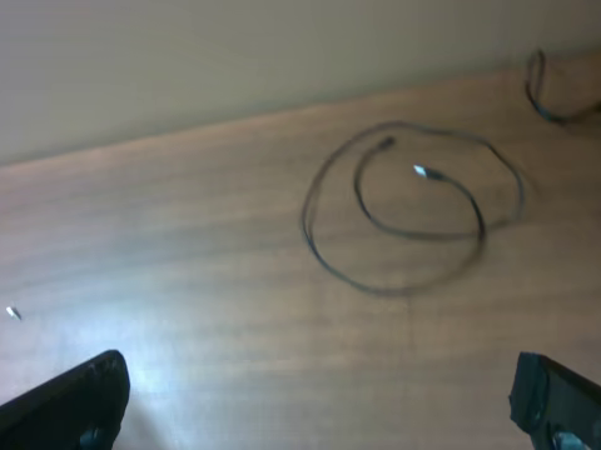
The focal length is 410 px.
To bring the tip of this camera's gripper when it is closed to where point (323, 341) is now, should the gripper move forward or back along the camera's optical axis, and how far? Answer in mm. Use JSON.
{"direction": "forward", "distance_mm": 362}

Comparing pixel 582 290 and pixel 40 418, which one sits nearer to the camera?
pixel 40 418

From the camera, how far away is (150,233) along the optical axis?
585 mm

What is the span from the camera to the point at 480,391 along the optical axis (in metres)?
0.40

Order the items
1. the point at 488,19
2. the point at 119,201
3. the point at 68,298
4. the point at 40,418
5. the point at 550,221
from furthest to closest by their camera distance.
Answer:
the point at 119,201 > the point at 68,298 > the point at 488,19 > the point at 550,221 > the point at 40,418

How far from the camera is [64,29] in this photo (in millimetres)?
515

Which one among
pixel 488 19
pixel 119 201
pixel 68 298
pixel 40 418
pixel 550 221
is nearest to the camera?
pixel 40 418

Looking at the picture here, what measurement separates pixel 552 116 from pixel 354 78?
27.6cm

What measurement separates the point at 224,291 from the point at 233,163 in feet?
0.65

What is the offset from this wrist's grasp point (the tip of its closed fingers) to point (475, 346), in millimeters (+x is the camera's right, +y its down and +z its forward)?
(178, 94, 320)

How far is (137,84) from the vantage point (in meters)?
0.59

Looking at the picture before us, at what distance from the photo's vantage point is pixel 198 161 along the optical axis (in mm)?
625

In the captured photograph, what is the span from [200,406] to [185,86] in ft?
1.42

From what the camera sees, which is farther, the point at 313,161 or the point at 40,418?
the point at 313,161

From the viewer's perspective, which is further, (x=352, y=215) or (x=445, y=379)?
(x=352, y=215)

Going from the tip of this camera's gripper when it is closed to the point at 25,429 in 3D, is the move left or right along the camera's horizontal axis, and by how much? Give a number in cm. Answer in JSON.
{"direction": "left", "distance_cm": 4.9}

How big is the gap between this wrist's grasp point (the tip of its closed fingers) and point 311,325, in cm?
38.3

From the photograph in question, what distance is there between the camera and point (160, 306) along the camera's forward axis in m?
0.53

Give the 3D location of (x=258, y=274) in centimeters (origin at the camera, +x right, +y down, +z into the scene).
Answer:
(-5.2, 6.2, 51.5)

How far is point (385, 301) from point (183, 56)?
1.365 feet

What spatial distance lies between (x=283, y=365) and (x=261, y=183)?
0.827 feet

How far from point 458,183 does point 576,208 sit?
13.6 cm

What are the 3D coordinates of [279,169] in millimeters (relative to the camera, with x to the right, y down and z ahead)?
(-28, -79, 582)

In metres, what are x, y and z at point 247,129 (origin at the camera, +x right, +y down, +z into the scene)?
(-0.081, -0.148, 0.633)

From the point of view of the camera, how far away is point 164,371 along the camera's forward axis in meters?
0.49

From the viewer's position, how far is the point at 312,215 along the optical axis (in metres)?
0.54

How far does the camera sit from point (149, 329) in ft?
1.69
